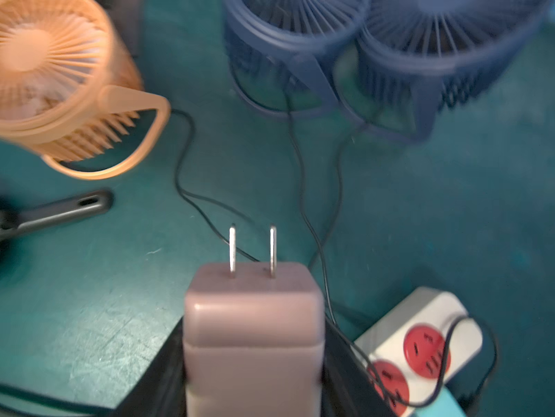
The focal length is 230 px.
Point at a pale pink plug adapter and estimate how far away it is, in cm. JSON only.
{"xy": [254, 307], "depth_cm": 6.3}
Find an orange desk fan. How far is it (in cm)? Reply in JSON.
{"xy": [41, 81], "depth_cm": 19.1}
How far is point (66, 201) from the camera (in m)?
0.247
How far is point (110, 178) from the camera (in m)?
0.262
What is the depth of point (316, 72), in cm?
20.4
